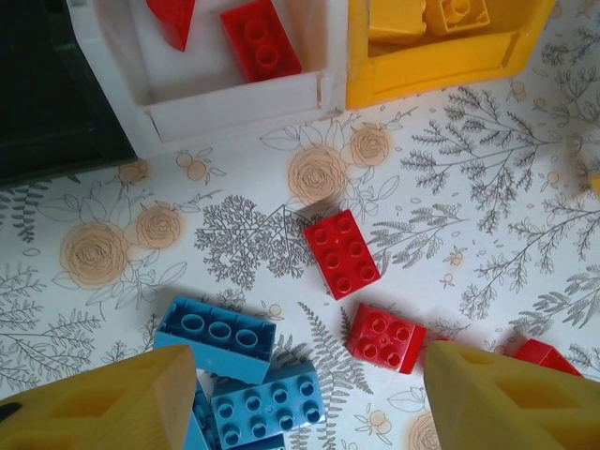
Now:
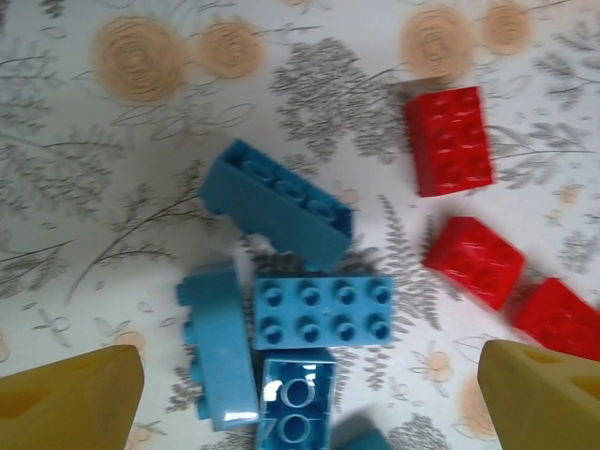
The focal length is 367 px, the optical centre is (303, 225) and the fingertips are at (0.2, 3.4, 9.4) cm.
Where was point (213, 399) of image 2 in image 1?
out of view
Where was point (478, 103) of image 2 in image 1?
[354, 219]
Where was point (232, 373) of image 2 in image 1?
out of view
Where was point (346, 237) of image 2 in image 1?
[264, 361]
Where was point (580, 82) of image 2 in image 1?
[442, 168]
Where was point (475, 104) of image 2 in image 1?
[351, 222]
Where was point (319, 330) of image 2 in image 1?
[263, 427]
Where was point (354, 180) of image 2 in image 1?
[275, 297]
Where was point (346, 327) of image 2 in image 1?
[285, 418]
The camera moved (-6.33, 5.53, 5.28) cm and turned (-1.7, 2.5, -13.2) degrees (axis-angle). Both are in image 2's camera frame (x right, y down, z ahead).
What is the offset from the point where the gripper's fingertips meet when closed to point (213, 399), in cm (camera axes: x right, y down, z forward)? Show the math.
Same point in image 1: out of view, so can't triangulate
Depth by eye ≈ 14.3 cm
Right of the camera = (x - centre x) × depth / focal length = (213 - 303) × 14.3 / 367 = -3.5 cm
Down from the camera = (y - centre y) × depth / focal length = (399 - 225) × 14.3 / 367 = 6.8 cm
Offset = (right, down, depth) - fingertips = (-3.5, 6.8, 14.3) - (0.2, 3.4, 9.4) = (-3.7, 3.4, 4.9) cm
Between the fingers? no
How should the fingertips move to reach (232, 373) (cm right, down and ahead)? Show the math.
Same point in image 1: out of view, so can't triangulate
Depth by eye ≈ 14.4 cm
Right of the camera = (x - centre x) × depth / focal length = (232 - 303) × 14.4 / 367 = -2.8 cm
Down from the camera = (y - centre y) × depth / focal length = (373 - 225) × 14.4 / 367 = 5.8 cm
Offset = (right, down, depth) - fingertips = (-2.8, 5.8, 14.4) - (0.2, 3.4, 9.4) = (-3.0, 2.4, 5.0) cm
Between the fingers? no
